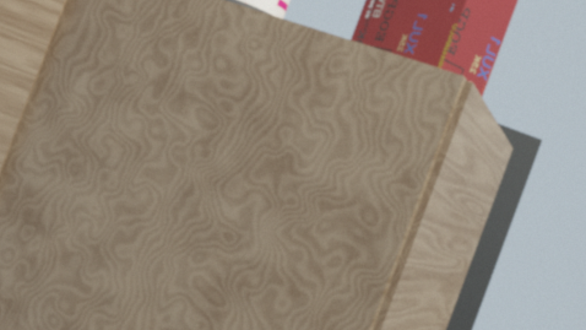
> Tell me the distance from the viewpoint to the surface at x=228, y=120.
It's 49.4 cm away.
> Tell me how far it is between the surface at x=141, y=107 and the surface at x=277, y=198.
Close to 8.6 cm.
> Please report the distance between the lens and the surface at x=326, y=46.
Maybe 48.4 cm.
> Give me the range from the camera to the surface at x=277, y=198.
About 48.3 cm.
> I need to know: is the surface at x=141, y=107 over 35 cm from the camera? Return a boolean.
true
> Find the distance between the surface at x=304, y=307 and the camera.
I'd say 47.4 cm.
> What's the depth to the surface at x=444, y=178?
The camera is 48.9 cm from the surface at x=444, y=178.
